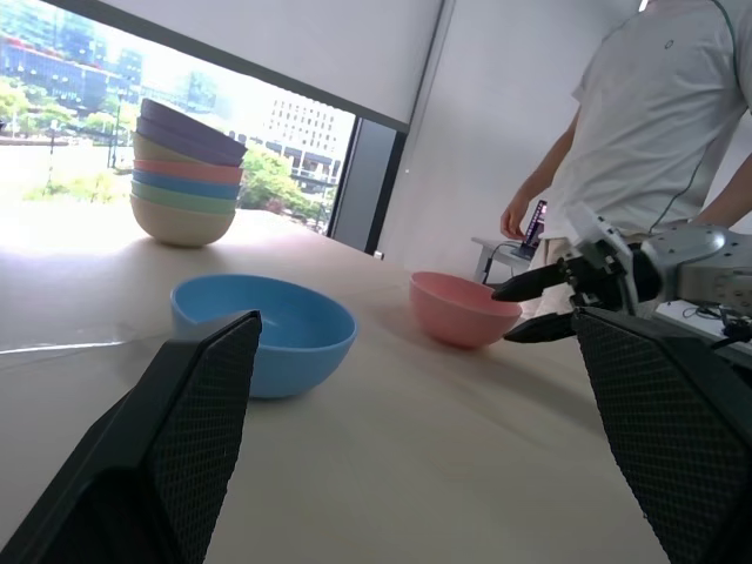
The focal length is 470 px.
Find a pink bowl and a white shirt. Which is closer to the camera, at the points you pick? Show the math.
Pink bowl: pixel (455, 310), depth ≈ 44.3 cm
White shirt: pixel (662, 99), depth ≈ 91.8 cm
Comparison: 44.3 < 91.8
Answer: pink bowl
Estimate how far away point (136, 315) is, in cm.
36.7
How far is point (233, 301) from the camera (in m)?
0.367
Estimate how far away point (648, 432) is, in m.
0.075
